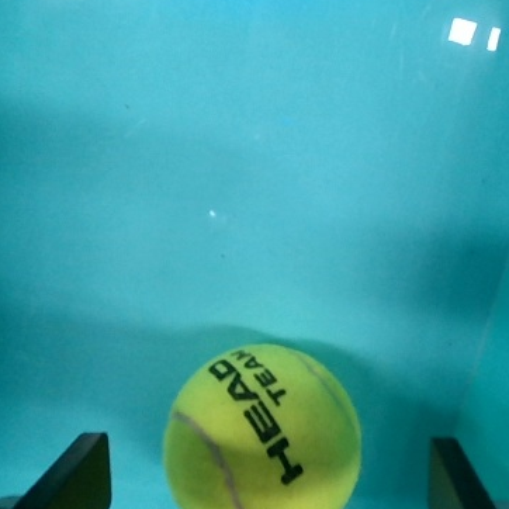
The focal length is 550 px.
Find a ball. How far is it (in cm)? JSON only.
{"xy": [262, 446], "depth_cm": 15.4}
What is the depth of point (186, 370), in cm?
21.0
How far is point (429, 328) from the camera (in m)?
0.21
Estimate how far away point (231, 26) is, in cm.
17.8
